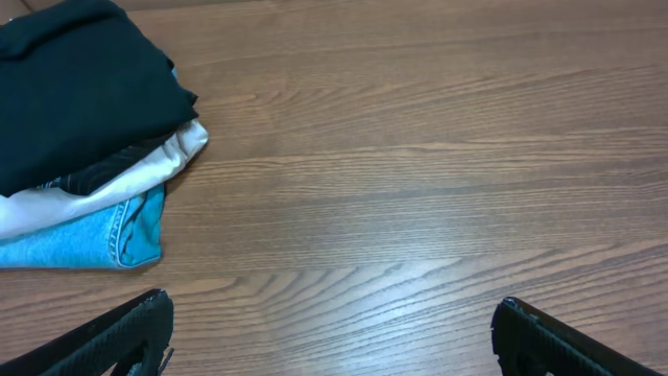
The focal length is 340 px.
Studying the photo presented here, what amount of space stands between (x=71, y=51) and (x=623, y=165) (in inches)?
26.78

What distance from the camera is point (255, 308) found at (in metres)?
0.36

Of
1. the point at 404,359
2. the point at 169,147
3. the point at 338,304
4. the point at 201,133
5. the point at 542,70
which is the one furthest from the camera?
the point at 542,70

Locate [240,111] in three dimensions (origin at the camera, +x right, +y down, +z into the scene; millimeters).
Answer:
(-141, -116, 502)

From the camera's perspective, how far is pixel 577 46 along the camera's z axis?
559 mm

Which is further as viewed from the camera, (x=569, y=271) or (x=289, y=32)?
(x=289, y=32)

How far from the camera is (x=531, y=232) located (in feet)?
1.29

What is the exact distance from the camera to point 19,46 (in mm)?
356

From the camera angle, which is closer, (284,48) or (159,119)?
(159,119)

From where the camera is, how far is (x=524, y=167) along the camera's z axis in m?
0.44

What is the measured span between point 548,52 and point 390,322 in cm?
50.8

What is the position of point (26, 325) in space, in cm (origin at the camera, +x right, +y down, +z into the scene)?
(-32.6, 14.4, 35.4)

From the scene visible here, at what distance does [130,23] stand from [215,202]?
248 millimetres

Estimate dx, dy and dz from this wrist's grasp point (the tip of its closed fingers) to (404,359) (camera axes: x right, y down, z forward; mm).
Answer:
(69, 133, 235)

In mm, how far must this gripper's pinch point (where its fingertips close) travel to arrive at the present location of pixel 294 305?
281

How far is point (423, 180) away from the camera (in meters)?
0.43

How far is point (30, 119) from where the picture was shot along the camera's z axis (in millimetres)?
322

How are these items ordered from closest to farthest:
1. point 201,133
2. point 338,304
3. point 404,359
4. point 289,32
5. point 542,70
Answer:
point 404,359 → point 338,304 → point 201,133 → point 542,70 → point 289,32

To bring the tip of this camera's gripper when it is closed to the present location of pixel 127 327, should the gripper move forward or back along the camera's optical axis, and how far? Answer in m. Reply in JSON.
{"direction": "back", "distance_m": 0.020}

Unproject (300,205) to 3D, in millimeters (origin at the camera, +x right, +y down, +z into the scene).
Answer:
(-44, 20, 419)

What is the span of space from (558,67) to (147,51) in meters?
0.59

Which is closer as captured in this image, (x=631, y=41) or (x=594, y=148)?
(x=594, y=148)

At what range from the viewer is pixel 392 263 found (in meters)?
0.38

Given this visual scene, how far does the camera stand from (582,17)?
1.962ft

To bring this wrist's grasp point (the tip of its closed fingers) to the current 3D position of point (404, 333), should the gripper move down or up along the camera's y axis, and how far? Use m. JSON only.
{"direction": "down", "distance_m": 0.113}

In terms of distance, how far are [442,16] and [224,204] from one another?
0.50m

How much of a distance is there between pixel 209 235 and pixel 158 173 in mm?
94
